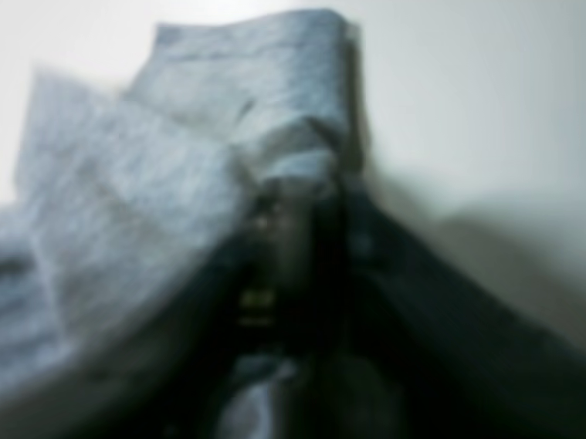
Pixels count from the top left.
Find the depth of point 583,133. Don't use digits. one hundred fifty-one millimetres
How far does the camera sit from point 62,48? Don't use digits. two hundred forty-one millimetres
Give me the range from the camera to point 295,238. Don't use digits. ninety-five millimetres
Tell me the distance from the camera to point 415,173. Don't use digits. one hundred sixty-three millimetres
depth of point 574,98
Don't use digits. one hundred fifty-seven millimetres
How far off is point 479,130 from whoever took this picture? Don't use digits. one hundred sixty-two millimetres
